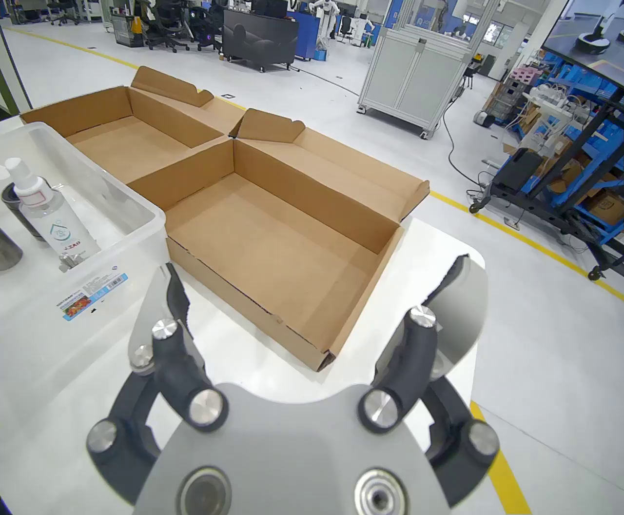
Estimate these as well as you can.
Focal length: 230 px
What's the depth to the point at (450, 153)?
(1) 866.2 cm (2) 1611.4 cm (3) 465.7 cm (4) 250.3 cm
4
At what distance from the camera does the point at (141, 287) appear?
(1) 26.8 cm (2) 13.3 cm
1
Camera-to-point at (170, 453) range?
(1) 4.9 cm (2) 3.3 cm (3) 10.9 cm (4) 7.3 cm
1
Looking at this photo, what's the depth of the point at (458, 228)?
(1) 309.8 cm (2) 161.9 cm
2
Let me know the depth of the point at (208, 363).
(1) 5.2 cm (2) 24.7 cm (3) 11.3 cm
2
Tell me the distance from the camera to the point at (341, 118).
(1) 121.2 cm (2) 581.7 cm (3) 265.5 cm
3
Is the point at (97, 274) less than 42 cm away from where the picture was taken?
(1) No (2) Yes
2
